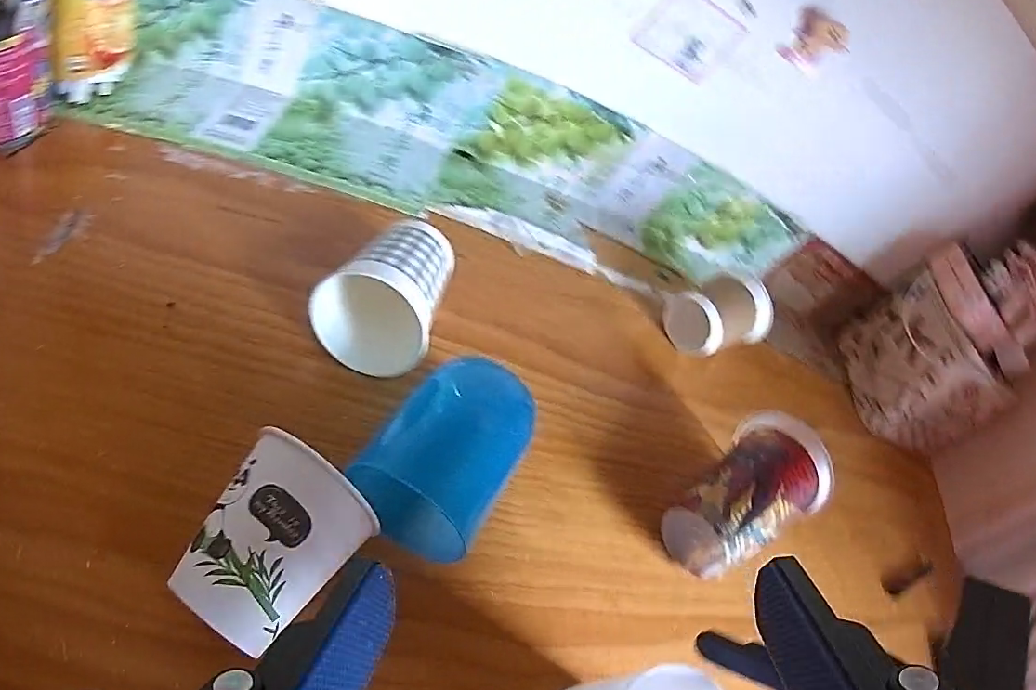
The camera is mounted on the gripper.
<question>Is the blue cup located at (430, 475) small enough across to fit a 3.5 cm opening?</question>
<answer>nope</answer>
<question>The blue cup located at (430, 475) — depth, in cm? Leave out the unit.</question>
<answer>25.3</answer>
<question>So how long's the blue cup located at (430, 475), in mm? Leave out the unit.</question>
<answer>108</answer>
